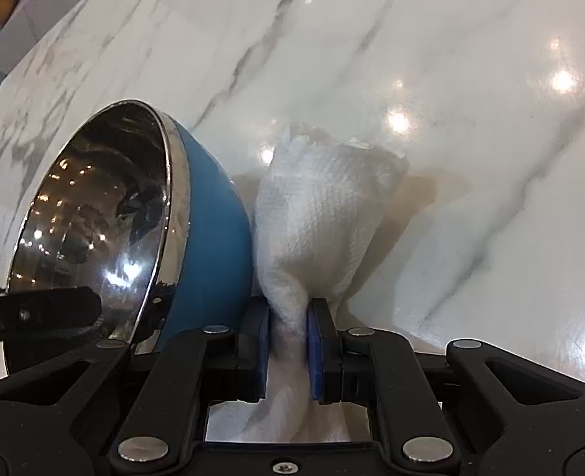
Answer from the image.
<question>Depth ordering question: the spot at pixel (289, 58) in front of the spot at pixel (412, 238) relative to the camera?
(1) No (2) Yes</question>
<answer>(1) No</answer>
<question>How far away from the viewer does the spot at pixel (46, 159) sit?
(1) 20.1 centimeters (2) 9.6 centimeters (3) 87.6 centimeters (4) 41.9 centimeters</question>
<answer>(4) 41.9 centimeters</answer>
<question>What's the distance to the spot at pixel (164, 310) from the camera position?
(1) 22.8 centimeters (2) 6.6 centimeters (3) 3.6 centimeters (4) 12.3 centimeters</question>
<answer>(4) 12.3 centimeters</answer>
<question>Tell me the distance from the camera to the spot at pixel (354, 26).
(1) 21.0 centimeters (2) 13.2 centimeters</question>
<answer>(1) 21.0 centimeters</answer>
<question>Tell me the distance from the camera to the spot at pixel (507, 30).
(1) 41.9 centimeters (2) 9.6 centimeters (3) 25.7 centimeters (4) 15.7 centimeters</question>
<answer>(4) 15.7 centimeters</answer>
<question>What is the true 3D distance from the spot at pixel (289, 58) to the spot at pixel (412, 238)?
(1) 12.2 centimeters (2) 24.5 centimeters</question>
<answer>(1) 12.2 centimeters</answer>
<question>The spot at pixel (565, 392) from the spot at pixel (164, 310), distance?
(1) 2.9 centimeters (2) 4.3 centimeters (3) 6.4 centimeters (4) 9.5 centimeters</question>
<answer>(4) 9.5 centimeters</answer>
